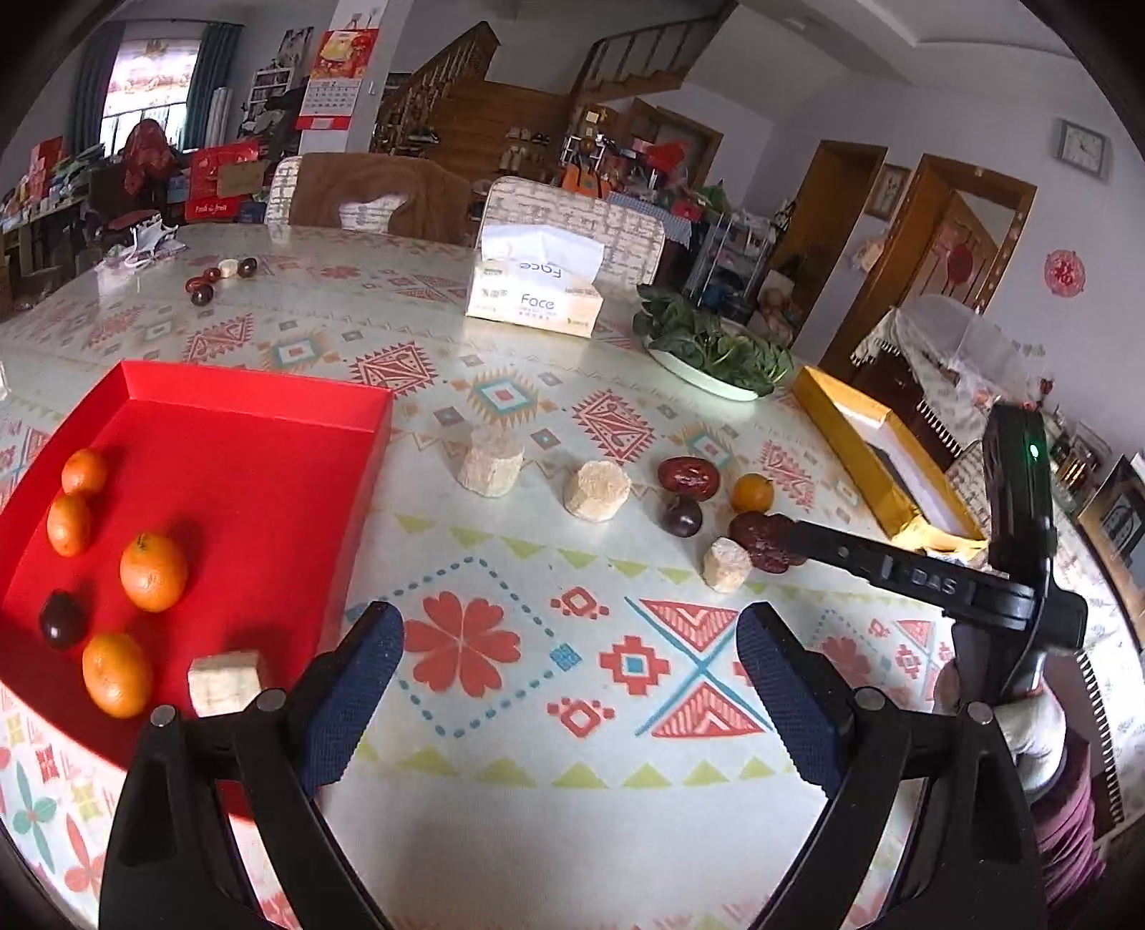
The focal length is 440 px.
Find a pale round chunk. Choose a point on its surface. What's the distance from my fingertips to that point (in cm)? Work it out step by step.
Where the fingertips would meet: pixel (570, 597), depth ≈ 13.1 cm
Pale round chunk: pixel (598, 488), depth ≈ 26.1 cm
Ahead = object depth − fingertip depth = 26.1 − 13.1 = 13.0 cm
Right of the fingertips ≈ 1.6 cm
Down from the fingertips ≈ -3.1 cm
Total distance = √(ahead² + right² + down²) = √(13.0² + 1.6² + (-3.1)²) = 13.5 cm
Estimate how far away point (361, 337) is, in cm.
35.0
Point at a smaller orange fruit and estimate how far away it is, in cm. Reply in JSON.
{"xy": [753, 492], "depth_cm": 31.1}
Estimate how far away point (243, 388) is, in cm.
22.4
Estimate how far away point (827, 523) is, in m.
0.359
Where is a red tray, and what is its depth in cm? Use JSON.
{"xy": [256, 469], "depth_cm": 21.1}
